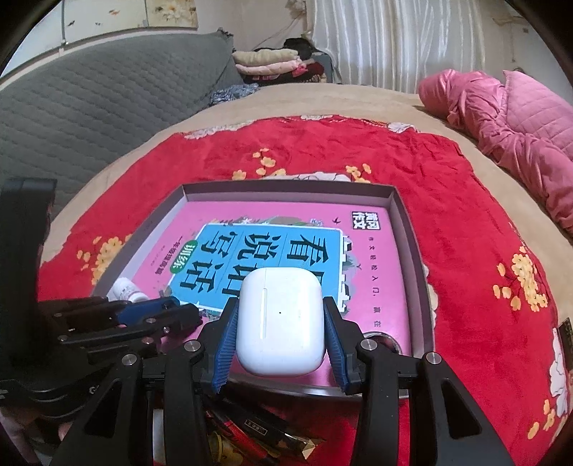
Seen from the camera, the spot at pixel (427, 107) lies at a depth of 661 mm.
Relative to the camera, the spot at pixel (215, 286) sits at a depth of 198 mm.
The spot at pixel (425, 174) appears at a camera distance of 297 mm.
